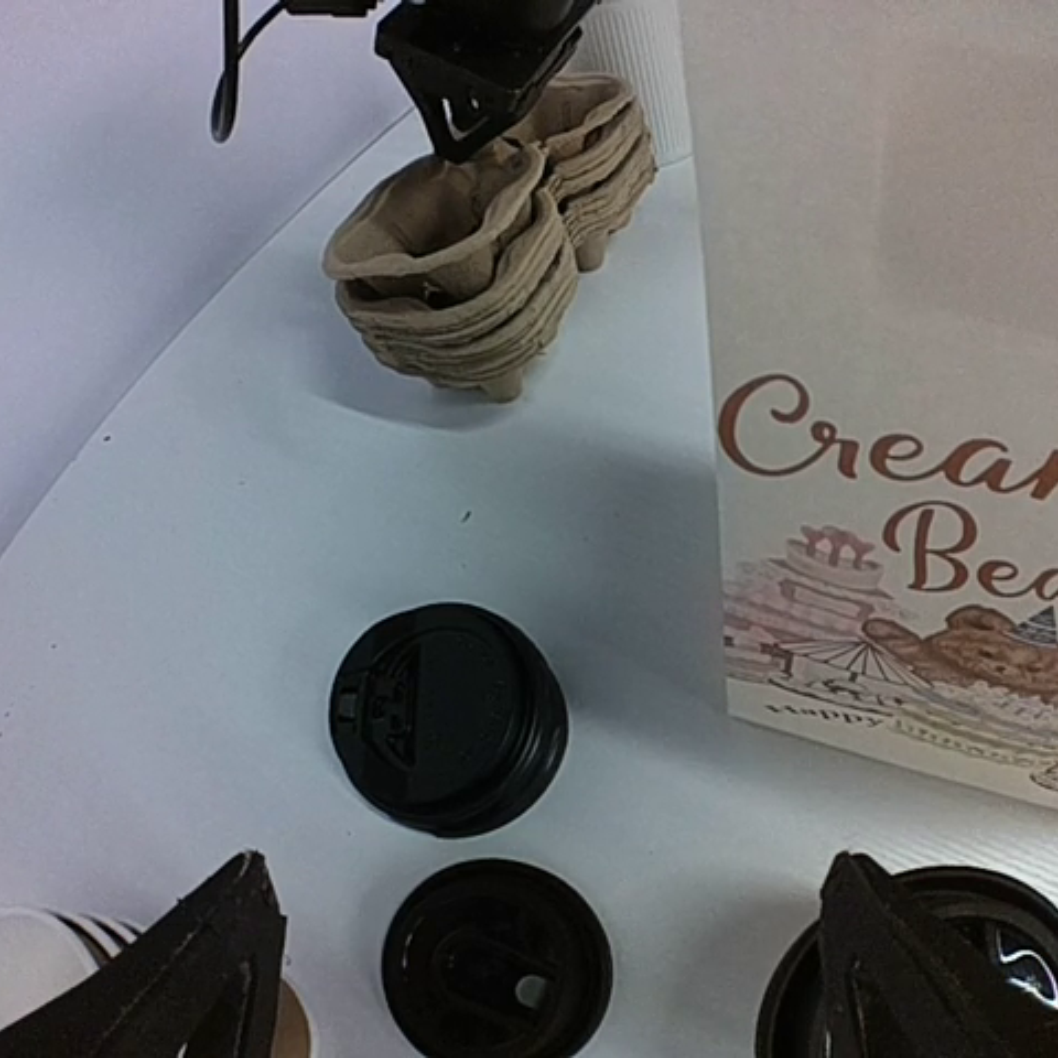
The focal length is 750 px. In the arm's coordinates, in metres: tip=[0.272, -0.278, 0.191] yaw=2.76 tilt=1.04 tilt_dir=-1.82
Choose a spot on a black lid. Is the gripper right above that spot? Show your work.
Black lid: at (448, 717)
Going straight down, the gripper lands at: (665, 937)
Error right in the picture ≈ -0.073 m
Error up in the picture ≈ 0.080 m
Picture right, in the arm's axes = (cos(yaw), sin(yaw)) = (cos(2.76), sin(2.76)) = (-0.928, 0.372)
Picture up, in the arm's axes = (-sin(yaw), cos(yaw)) = (-0.372, -0.928)
Move = error right * picture right + error up * picture up = -0.073 * (-0.928, 0.372) + 0.080 * (-0.372, -0.928) = (0.038, -0.101) m
New position = tip + move = (0.272, -0.278) + (0.038, -0.101) = (0.310, -0.379) m
Length of the move = sqrt(0.038^2 + (-0.101)^2) = 0.108 m
Lined up (within 0.02 m)? 0.108 >= 0.02, so no
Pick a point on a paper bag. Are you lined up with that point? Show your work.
Paper bag: at (997, 214)
Going straight down, the gripper lands at: (665, 937)
Error right in the picture ≈ 0.068 m
Error up in the picture ≈ 0.067 m
Picture right, in the arm's axes = (cos(yaw), sin(yaw)) = (cos(2.76), sin(2.76)) = (-0.928, 0.372)
Picture up, in the arm's axes = (-sin(yaw), cos(yaw)) = (-0.372, -0.928)
Move = error right * picture right + error up * picture up = 0.068 * (-0.928, 0.372) + 0.067 * (-0.372, -0.928) = (-0.088, -0.037) m
New position = tip + move = (0.272, -0.278) + (-0.088, -0.037) = (0.184, -0.315) m
Length of the move = sqrt((-0.088)^2 + (-0.037)^2) = 0.095 m
Lined up (within 0.02 m)? 0.095 >= 0.02, so no
